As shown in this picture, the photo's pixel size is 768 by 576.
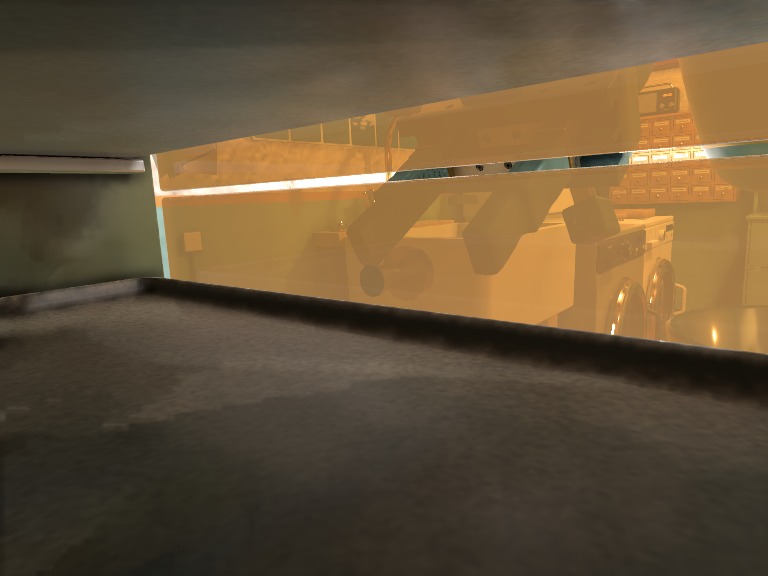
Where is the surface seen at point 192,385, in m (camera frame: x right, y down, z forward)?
(-0.045, 0.023, 0.121)

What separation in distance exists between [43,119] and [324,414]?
4.36 inches

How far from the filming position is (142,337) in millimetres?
169

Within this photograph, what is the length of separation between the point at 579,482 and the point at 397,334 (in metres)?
0.086

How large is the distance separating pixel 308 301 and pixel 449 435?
101 mm

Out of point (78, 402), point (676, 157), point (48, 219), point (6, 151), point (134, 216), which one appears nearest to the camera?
point (78, 402)

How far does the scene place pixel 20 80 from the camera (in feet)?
0.314

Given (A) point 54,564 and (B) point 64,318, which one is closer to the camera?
(A) point 54,564

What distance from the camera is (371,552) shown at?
0.061 m

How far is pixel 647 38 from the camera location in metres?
0.087

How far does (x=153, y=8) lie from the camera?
64 mm

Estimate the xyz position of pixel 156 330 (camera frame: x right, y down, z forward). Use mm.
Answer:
(-79, 15, 178)

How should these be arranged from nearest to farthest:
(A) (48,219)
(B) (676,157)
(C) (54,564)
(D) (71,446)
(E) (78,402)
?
(C) (54,564)
(D) (71,446)
(E) (78,402)
(A) (48,219)
(B) (676,157)

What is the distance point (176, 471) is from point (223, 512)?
0.016 meters

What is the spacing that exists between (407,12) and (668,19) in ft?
0.132

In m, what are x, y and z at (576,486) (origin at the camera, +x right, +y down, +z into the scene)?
(0.027, 0.028, 0.073)

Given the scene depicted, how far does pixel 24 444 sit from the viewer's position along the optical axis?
0.094m

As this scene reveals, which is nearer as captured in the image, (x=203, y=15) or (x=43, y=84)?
(x=203, y=15)

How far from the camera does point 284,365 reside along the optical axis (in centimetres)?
13.3

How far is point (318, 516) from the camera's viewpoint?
0.069 metres

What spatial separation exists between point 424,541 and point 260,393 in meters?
0.061

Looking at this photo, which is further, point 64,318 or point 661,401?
point 64,318

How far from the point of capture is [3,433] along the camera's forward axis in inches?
3.90
